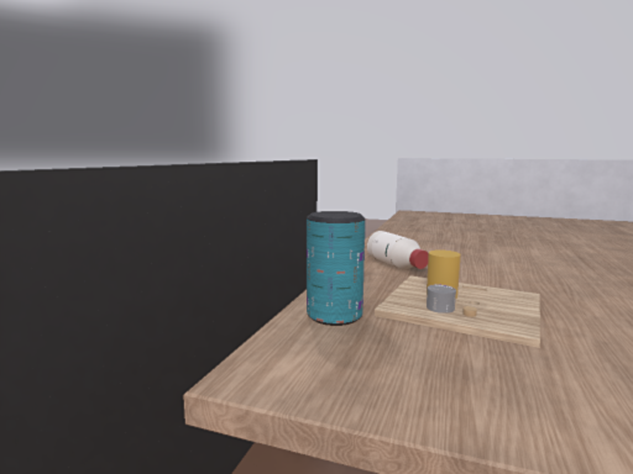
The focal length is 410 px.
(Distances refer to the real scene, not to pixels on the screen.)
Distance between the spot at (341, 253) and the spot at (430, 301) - 0.129 m
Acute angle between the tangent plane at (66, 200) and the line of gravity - 0°
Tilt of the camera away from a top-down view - 79°
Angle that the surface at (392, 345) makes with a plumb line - 90°
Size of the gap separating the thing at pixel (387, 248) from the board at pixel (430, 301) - 0.030 m
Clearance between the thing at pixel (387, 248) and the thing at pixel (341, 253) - 0.176 m
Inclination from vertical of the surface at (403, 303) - 90°
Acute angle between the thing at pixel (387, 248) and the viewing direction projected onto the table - 26°
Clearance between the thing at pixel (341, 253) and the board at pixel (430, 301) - 0.014 m
